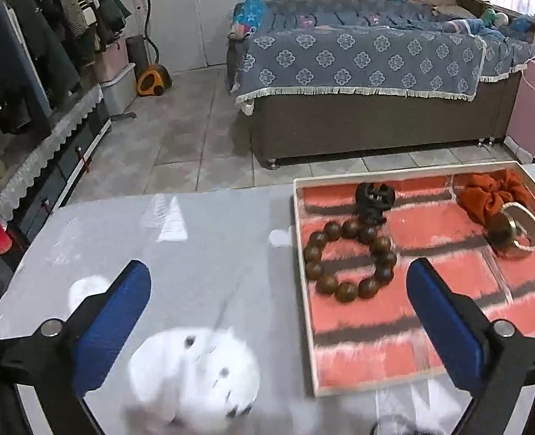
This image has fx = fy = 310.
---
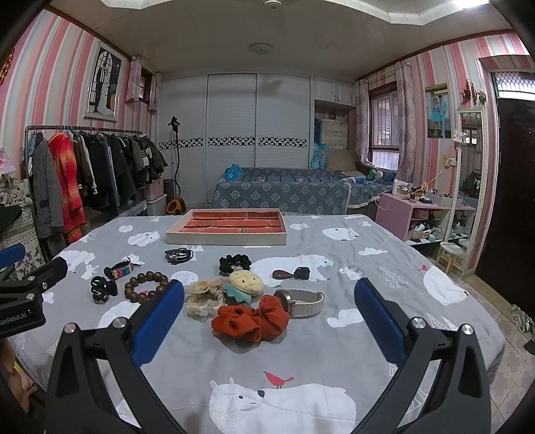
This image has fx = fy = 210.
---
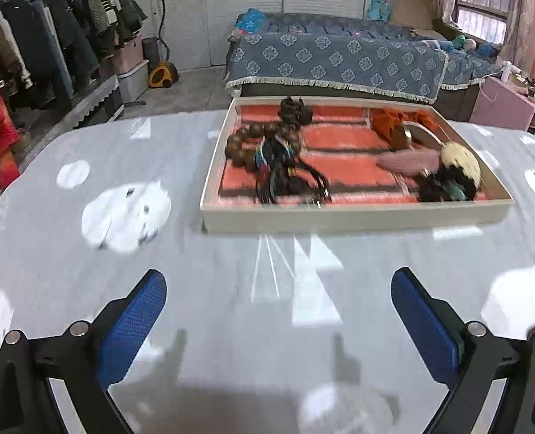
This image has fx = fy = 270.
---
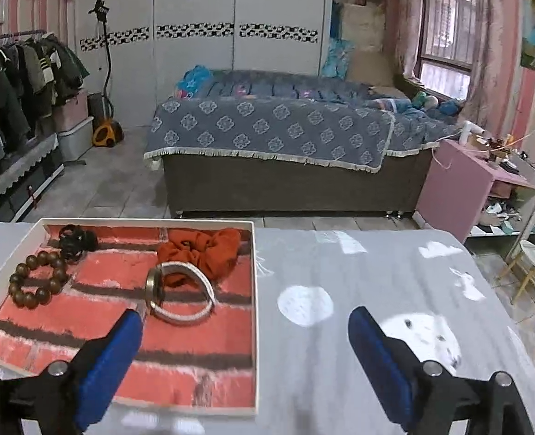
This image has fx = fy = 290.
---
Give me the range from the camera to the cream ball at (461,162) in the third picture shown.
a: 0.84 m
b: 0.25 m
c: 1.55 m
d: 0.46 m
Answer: b
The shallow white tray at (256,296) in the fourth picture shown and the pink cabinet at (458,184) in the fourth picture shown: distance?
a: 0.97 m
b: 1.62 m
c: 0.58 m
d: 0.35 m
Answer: b
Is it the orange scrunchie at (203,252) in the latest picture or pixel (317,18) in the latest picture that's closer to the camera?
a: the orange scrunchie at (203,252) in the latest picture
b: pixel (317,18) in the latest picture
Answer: a
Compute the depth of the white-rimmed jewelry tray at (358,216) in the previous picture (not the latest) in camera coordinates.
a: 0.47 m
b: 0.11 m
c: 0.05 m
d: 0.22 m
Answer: d
